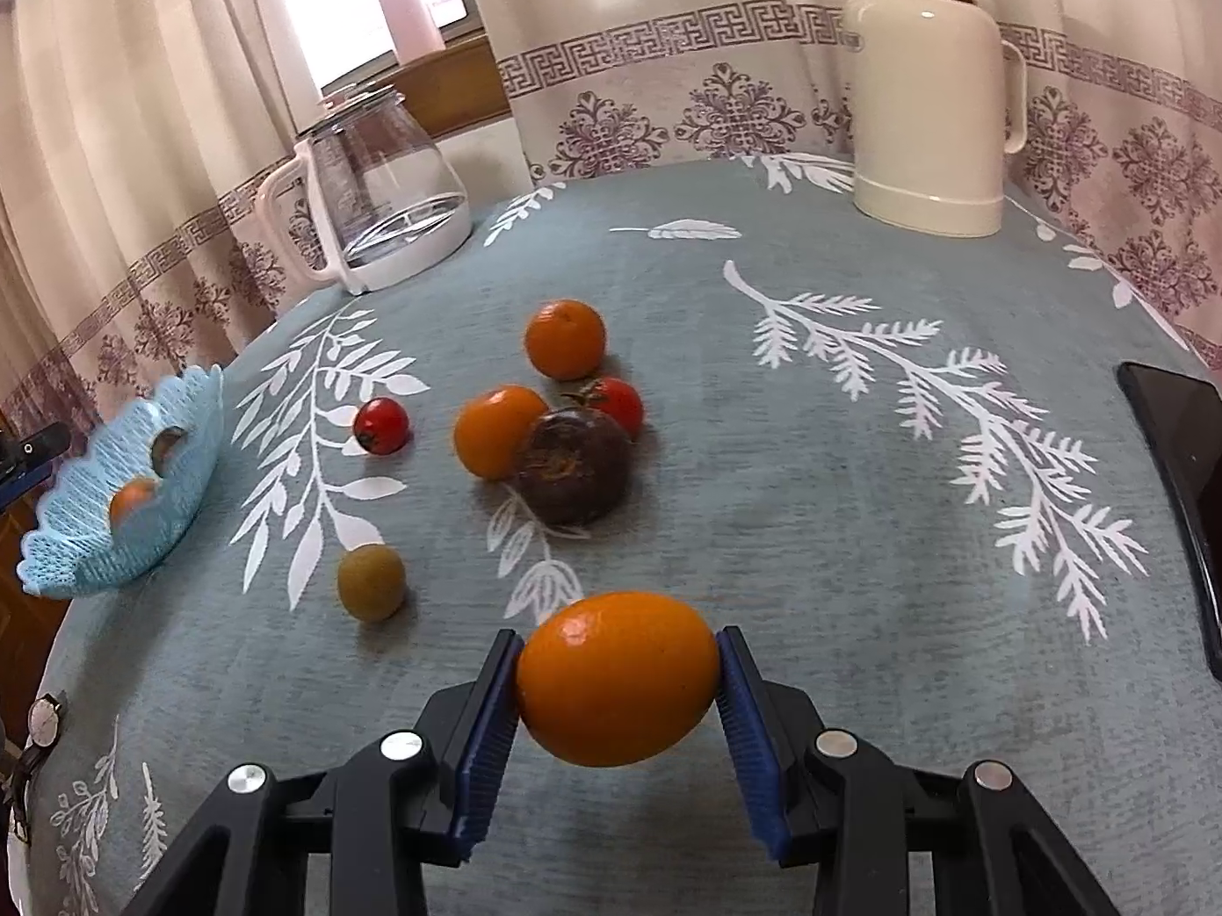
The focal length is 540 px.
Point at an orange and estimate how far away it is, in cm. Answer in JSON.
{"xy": [616, 675], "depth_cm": 9.9}
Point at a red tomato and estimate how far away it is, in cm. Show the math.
Pixel: (616, 398)
Endpoints: (591, 384), (643, 421)
Apparent span = √((643 - 591)² + (421 - 384)²) = 64 px
Actual span ≈ 2.5 cm
Distance from the camera = focal length · actual span / apparent span = 540 · 2.5 / 64 = 21.1 cm
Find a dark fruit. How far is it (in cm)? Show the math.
Pixel: (572, 461)
Endpoints: (516, 466), (630, 466)
Apparent span = 630 - 516 = 114 px
Actual span ≈ 4.1 cm
Distance from the camera = focal length · actual span / apparent span = 540 · 4.1 / 114 = 19.4 cm
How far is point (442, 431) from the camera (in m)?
0.260
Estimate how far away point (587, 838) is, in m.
0.119
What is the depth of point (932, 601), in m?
0.142
